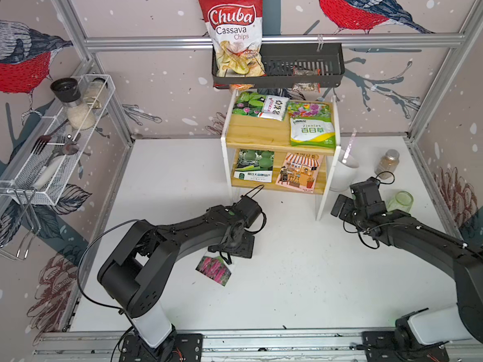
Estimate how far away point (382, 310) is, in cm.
81.0
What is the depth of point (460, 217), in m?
1.003
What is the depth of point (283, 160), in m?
0.941
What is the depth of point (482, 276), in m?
0.446
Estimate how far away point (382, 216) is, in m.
0.676
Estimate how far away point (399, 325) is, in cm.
68.4
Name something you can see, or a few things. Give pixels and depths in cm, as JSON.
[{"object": "dark green lower seed bag", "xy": [257, 166], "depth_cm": 93.0}, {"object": "pink straw spoon", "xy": [346, 153], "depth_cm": 103.5}, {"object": "wooden two-tier shelf", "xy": [276, 144], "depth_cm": 75.5}, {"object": "white cup", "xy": [352, 162], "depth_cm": 102.8}, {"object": "pink shop picture packet", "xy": [301, 171], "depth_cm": 91.2}, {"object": "amber small bottle", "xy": [388, 163], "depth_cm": 103.5}]
